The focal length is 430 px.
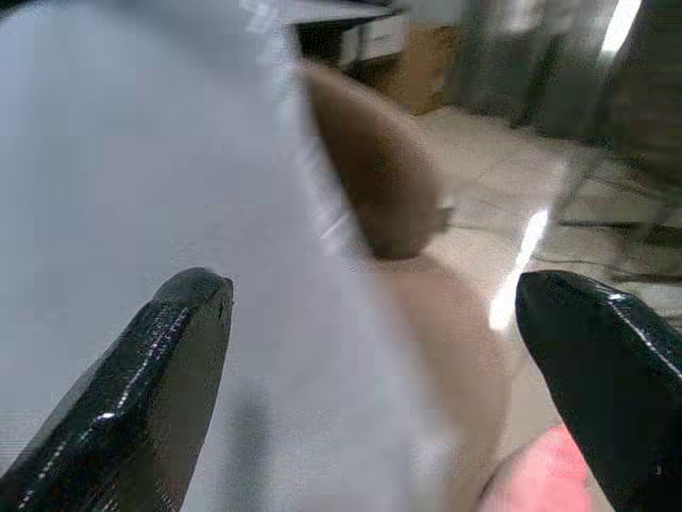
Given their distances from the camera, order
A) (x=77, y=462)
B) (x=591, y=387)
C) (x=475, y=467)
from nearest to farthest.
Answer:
(x=77, y=462), (x=591, y=387), (x=475, y=467)

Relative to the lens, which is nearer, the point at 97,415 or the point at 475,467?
the point at 97,415

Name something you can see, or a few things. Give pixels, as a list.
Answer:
- pillow [129, 192]
- sofa [372, 161]

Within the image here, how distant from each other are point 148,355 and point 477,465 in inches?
19.67

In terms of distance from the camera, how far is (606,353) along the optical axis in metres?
0.074

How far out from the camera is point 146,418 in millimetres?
61

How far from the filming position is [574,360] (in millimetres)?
83

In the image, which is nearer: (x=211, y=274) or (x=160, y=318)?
(x=160, y=318)

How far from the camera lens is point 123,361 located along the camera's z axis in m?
0.065

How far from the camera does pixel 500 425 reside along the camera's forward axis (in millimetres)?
517

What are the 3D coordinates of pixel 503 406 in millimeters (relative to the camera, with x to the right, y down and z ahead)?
(202, 192, 532)

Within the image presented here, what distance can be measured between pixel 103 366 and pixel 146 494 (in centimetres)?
2.1

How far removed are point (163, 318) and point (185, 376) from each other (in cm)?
1.0

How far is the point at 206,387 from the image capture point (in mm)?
85

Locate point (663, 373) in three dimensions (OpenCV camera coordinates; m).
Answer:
(0.047, 0.018, 0.063)

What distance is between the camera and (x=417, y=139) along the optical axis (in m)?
0.687

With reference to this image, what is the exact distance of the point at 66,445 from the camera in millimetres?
54
